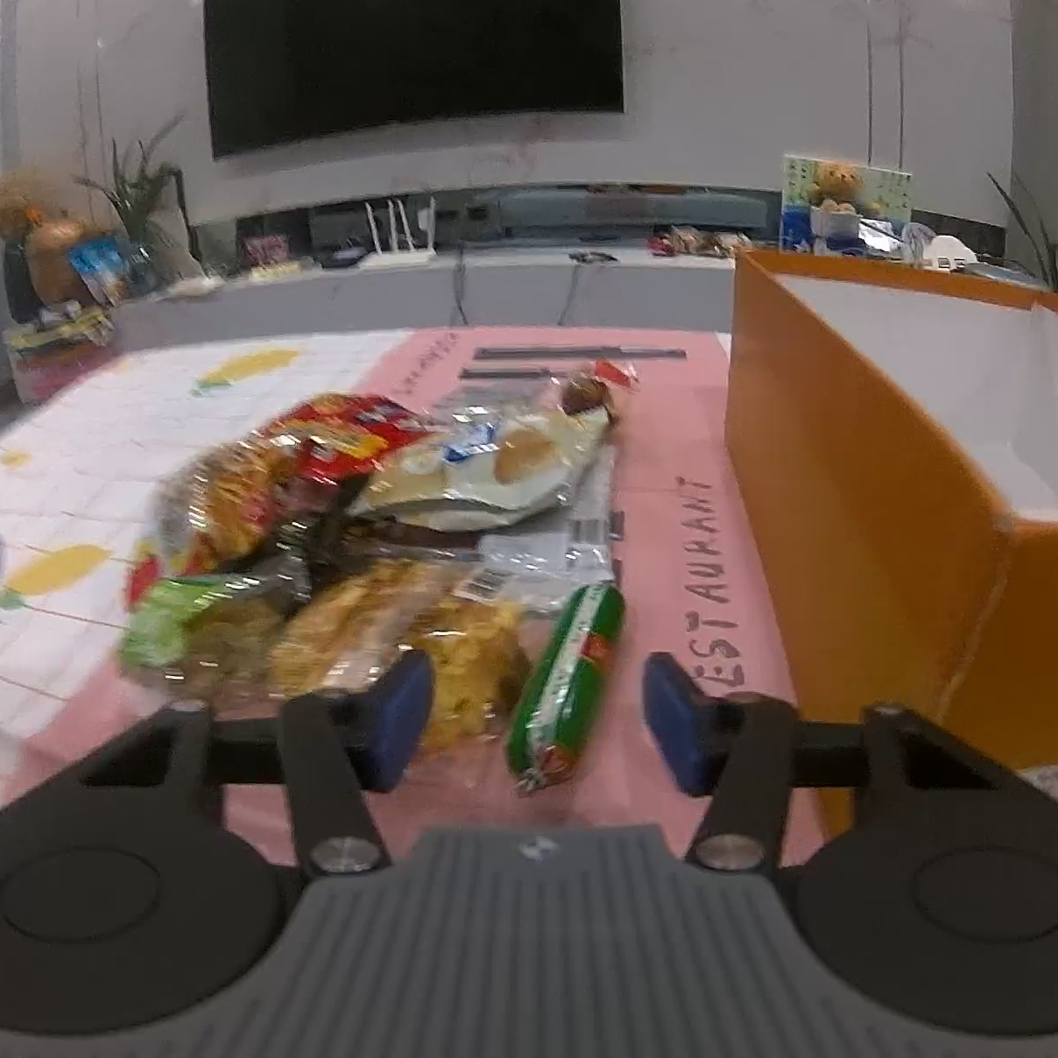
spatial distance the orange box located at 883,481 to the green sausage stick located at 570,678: 4.1in
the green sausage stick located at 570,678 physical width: 0.9in
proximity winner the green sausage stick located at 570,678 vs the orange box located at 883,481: the orange box
